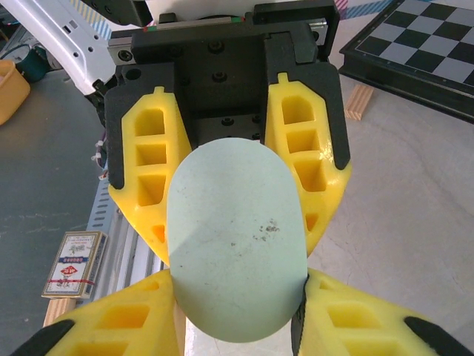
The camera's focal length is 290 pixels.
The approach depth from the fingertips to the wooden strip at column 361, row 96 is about 39.0 cm.
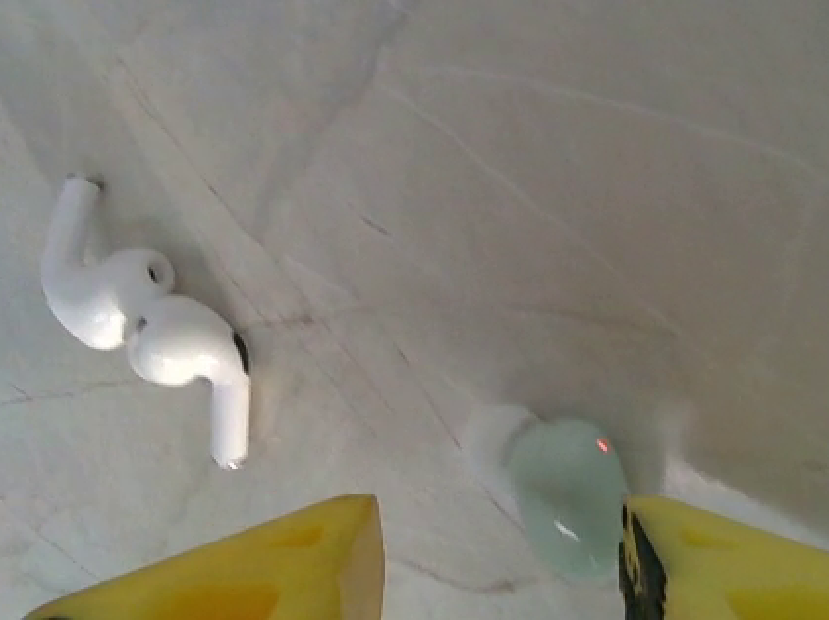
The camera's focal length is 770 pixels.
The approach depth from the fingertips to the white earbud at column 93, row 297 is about 5.0 cm.
